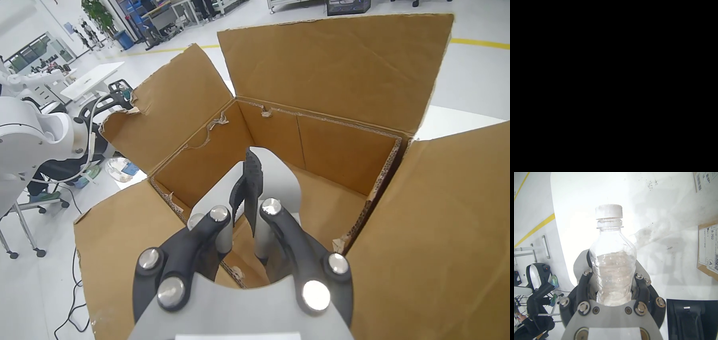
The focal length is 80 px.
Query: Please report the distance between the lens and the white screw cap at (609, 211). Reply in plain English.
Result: The depth is 80mm.
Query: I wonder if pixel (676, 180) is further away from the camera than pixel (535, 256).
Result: no
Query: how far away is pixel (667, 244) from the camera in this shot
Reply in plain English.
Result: Close to 191mm.
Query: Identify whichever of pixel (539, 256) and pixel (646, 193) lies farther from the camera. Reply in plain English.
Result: Pixel (539, 256) is the more distant one.
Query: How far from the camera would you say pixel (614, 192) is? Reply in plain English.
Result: Roughly 217mm from the viewpoint.
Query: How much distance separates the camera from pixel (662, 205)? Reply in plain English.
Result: Roughly 178mm.
